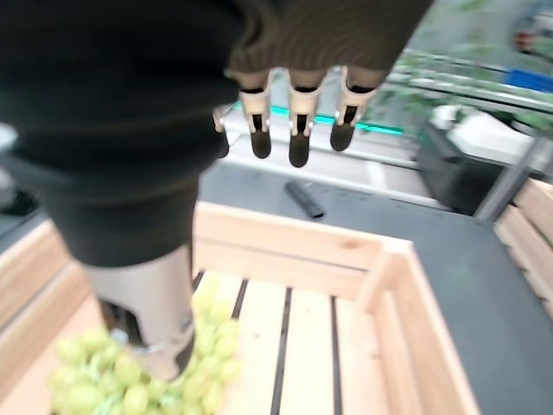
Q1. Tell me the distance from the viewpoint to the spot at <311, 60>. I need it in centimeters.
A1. 6.7 cm.

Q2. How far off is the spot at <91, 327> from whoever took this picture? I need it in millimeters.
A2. I'd estimate 315 mm.

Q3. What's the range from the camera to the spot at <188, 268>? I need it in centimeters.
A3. Depth: 9.0 cm.

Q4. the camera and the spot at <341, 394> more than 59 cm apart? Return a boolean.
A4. false

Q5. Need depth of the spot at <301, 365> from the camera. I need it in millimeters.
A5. The spot at <301, 365> sits about 302 mm away.

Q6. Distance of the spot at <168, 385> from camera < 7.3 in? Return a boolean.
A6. false

